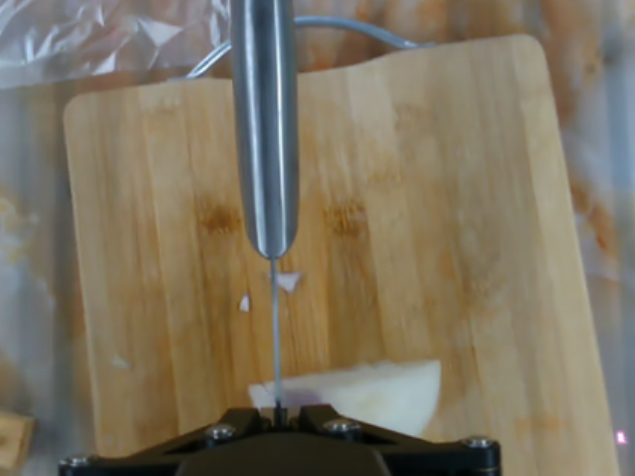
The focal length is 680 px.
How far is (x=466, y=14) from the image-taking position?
0.355 meters

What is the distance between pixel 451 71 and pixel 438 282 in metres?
0.103

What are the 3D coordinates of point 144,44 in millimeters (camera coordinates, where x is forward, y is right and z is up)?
(336, -86, 96)

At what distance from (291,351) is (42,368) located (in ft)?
0.409

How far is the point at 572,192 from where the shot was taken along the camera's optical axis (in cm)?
35.0

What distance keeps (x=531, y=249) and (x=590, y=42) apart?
4.53 inches

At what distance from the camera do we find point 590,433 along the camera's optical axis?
12.76 inches

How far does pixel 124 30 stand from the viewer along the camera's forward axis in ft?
1.093

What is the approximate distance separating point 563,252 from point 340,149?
0.117 m

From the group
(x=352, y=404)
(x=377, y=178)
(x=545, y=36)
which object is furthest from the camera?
(x=545, y=36)

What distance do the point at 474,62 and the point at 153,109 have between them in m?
0.158

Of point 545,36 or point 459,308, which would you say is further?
point 545,36

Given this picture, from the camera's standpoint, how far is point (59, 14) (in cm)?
32.9

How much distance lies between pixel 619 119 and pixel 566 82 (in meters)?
0.033

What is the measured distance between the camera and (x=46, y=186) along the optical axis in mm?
339

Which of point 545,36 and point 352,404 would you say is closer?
point 352,404

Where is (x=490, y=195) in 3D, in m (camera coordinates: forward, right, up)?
(0.331, 0.083, 0.021)

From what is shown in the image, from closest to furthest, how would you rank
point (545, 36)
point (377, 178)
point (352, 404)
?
point (352, 404) → point (377, 178) → point (545, 36)

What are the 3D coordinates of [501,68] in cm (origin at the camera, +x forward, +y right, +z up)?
(33.7, 8.9, 8.3)

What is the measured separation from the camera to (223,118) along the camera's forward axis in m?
0.330

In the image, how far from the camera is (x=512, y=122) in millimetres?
335

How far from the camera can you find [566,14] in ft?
1.173

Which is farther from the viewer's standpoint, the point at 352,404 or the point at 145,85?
the point at 145,85
